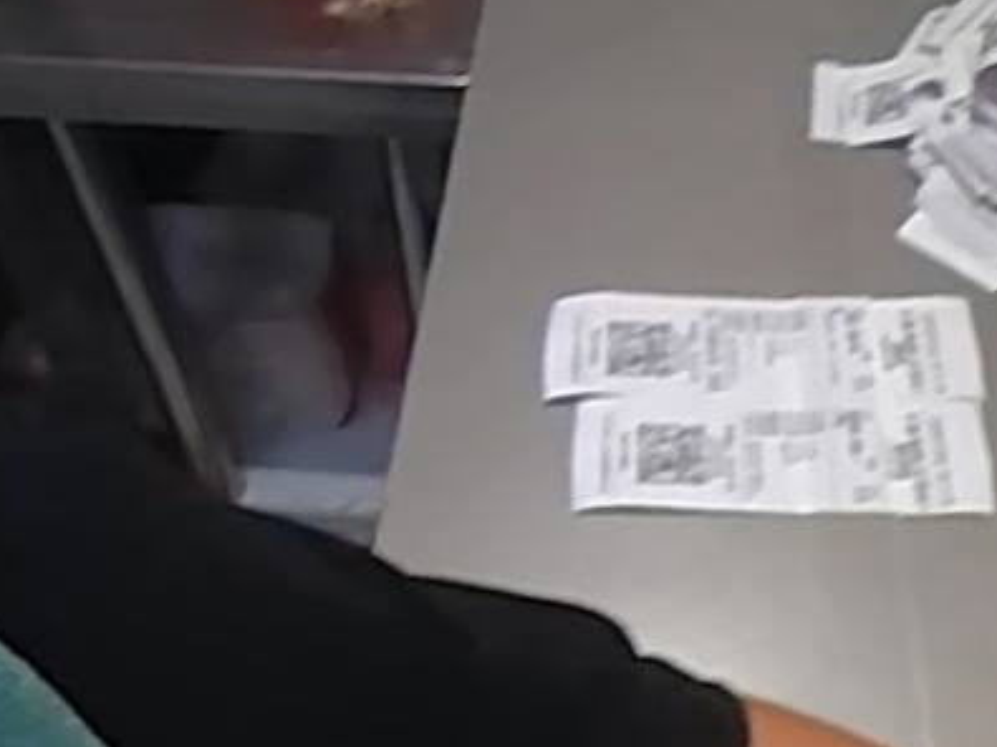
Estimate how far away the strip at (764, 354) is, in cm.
68.2
